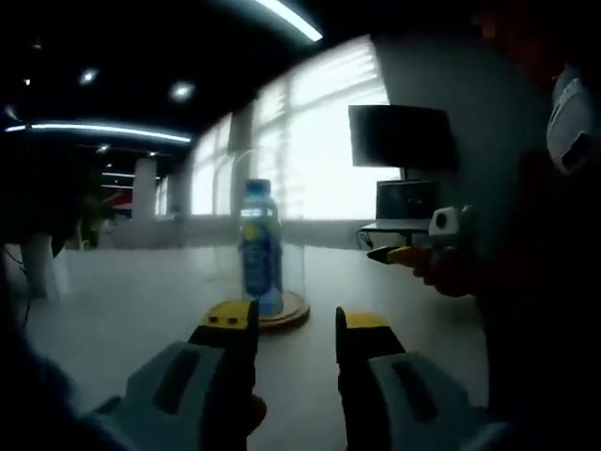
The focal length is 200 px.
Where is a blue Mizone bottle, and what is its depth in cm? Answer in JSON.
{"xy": [259, 223], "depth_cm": 28.9}
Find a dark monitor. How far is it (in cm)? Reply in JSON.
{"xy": [391, 135], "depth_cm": 96.4}
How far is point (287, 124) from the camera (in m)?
2.08
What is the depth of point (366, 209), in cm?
151.3
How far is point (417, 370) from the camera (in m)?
0.04
